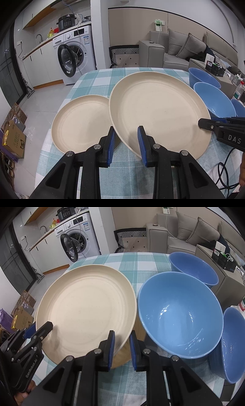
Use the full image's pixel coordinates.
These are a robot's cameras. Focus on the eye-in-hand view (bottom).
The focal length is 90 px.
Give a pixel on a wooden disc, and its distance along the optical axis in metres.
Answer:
(122, 357), 0.138 metres

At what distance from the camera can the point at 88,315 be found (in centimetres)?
15.8

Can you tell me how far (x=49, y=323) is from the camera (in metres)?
0.137

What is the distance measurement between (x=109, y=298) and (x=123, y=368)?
0.460 ft

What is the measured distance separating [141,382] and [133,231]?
5.854 feet

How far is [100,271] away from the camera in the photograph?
18.4 cm

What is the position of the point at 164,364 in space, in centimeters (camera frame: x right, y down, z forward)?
(3.6, 4.7, 6.3)

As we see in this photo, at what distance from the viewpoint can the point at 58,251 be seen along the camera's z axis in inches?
46.10

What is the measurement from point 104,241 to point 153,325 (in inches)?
49.86

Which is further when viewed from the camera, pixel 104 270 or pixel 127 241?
pixel 127 241

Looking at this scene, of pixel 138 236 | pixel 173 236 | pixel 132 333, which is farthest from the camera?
pixel 138 236

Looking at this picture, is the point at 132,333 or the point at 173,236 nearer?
the point at 132,333

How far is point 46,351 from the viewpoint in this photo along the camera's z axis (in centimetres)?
11.6

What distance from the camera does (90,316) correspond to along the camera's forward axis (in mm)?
157

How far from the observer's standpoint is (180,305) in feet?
0.621

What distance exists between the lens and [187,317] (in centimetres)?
17.9

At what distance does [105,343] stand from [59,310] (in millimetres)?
139

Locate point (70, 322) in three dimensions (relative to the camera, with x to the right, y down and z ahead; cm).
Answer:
(-9.5, 2.6, 15.6)
